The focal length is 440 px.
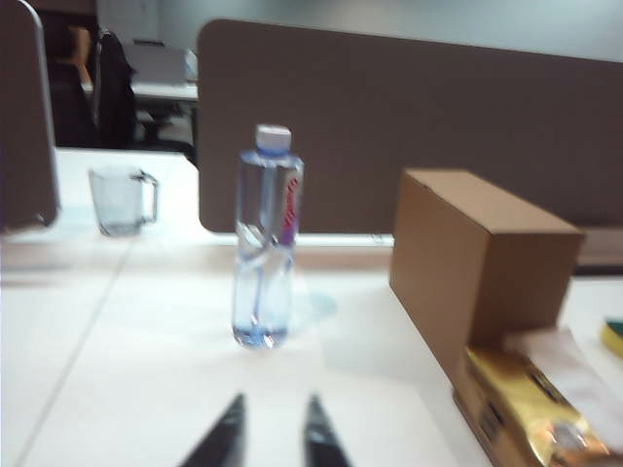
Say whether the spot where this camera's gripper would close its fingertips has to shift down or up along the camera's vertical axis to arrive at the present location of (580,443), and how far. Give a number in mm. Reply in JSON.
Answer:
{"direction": "down", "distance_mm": 106}

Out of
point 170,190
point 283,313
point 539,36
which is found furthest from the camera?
point 539,36

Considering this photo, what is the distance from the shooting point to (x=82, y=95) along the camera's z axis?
2.13 m

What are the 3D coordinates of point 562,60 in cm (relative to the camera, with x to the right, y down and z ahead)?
(39.1, -28.1, 71.7)

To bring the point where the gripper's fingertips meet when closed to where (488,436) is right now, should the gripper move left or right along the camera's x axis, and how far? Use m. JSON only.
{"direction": "right", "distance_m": 0.147}

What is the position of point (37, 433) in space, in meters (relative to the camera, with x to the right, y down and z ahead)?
(-0.223, 0.157, 0.349)

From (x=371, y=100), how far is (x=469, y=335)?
0.41m

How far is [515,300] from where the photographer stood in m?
0.41

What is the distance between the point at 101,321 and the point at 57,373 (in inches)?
3.57

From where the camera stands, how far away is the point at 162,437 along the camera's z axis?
0.36 meters

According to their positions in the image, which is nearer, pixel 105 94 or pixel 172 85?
pixel 105 94

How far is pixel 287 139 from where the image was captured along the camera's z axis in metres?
0.42

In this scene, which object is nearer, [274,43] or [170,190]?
[274,43]

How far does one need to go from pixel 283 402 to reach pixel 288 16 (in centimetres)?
486.8

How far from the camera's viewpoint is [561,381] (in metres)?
0.37

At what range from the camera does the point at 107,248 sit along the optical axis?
27.02 inches

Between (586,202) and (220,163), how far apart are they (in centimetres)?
67.5

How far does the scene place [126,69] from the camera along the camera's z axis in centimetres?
286.8

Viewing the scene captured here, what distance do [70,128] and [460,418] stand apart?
88.45 inches

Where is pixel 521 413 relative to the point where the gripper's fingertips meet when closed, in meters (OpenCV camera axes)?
(0.162, 0.098, 0.243)

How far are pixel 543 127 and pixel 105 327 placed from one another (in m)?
0.73

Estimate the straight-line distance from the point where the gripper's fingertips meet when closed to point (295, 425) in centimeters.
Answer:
31.3

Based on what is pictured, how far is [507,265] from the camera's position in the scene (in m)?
0.39

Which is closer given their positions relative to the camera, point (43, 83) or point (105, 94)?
point (43, 83)

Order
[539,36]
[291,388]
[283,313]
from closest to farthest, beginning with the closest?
[291,388] → [283,313] → [539,36]

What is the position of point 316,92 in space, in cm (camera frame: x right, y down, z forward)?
(-0.5, -21.4, 66.7)

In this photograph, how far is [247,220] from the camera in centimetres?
43.4
